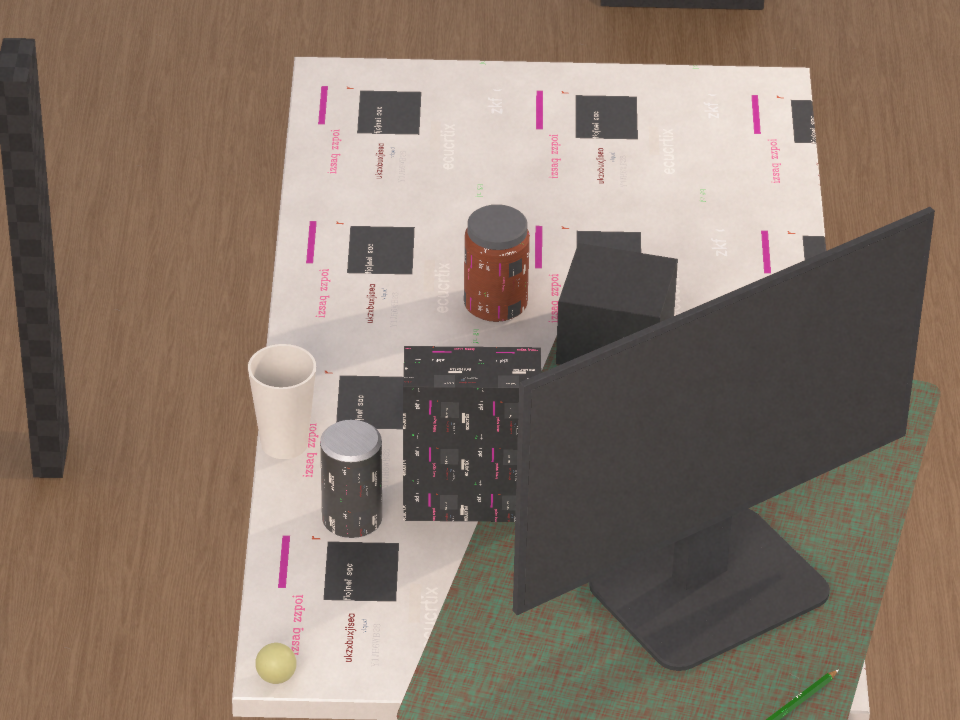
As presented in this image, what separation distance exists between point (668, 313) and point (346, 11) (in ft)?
7.20

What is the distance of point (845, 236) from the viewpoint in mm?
5550

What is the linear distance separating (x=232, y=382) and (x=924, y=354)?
1079mm

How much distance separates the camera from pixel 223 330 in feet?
17.56

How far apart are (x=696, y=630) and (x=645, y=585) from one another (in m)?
0.08

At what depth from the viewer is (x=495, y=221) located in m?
3.93

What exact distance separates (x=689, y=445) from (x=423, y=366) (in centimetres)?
32.0

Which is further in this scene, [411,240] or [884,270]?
[411,240]

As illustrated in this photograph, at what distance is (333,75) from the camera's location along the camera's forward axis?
4.35 metres

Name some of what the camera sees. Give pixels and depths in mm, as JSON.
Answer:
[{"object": "can", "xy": [351, 478], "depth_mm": 3650}, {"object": "jar", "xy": [496, 263], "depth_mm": 3925}]

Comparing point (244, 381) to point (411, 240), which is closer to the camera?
point (411, 240)

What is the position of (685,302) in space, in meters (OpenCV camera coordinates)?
(0.242, -0.068, 4.023)

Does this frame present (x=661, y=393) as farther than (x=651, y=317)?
No

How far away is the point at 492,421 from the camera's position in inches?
143.26

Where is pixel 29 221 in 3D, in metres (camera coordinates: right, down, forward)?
(-0.629, -0.193, 4.764)

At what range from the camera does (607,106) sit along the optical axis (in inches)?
169.64

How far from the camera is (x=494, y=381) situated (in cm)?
361.4

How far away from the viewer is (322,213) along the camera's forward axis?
4.14m
